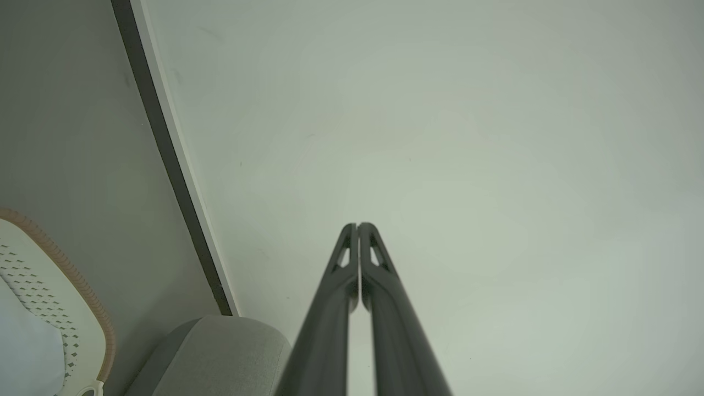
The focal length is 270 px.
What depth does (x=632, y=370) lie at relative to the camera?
3.512 feet

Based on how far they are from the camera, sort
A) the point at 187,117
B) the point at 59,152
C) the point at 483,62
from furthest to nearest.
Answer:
1. the point at 187,117
2. the point at 483,62
3. the point at 59,152

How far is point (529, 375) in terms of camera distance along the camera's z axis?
1.10m

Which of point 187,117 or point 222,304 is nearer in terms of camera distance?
point 187,117

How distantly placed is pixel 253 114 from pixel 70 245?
41.9 centimetres

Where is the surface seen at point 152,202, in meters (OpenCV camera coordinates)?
(-0.486, -0.017, 0.635)

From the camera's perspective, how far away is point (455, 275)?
32.44 inches

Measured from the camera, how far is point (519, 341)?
97.7cm

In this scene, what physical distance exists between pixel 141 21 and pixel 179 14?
0.258ft

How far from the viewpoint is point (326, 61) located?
542 mm

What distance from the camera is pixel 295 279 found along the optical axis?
85.9 cm

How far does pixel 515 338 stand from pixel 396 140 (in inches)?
34.78

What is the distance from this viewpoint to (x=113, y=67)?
51.4cm

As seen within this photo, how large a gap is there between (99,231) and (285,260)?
44.2 centimetres

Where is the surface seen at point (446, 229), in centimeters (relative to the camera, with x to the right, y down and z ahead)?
(25.8, 5.7, 74.1)

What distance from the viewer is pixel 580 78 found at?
0.53 metres

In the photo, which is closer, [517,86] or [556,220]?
[517,86]

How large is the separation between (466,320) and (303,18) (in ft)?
3.27

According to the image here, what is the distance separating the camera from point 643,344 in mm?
972

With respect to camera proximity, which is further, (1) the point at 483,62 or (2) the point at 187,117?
(2) the point at 187,117

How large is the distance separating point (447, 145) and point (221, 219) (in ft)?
2.06

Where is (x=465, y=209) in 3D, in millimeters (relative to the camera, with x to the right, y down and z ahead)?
(297, 2, 706)

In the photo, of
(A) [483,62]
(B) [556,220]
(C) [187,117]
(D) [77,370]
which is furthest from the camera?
(B) [556,220]
